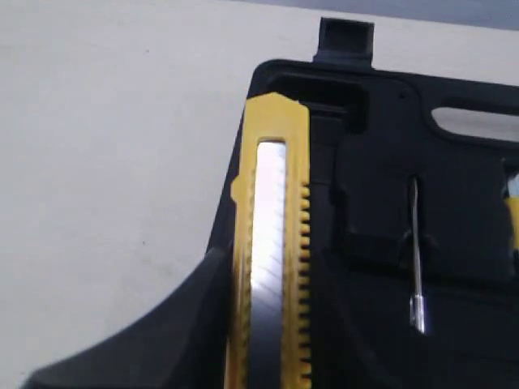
width across the latch @ [347, 36] ... 3 cm.
closest to lens, the latch @ [347, 36] or the yellow-black utility knife @ [272, 243] ... The yellow-black utility knife.
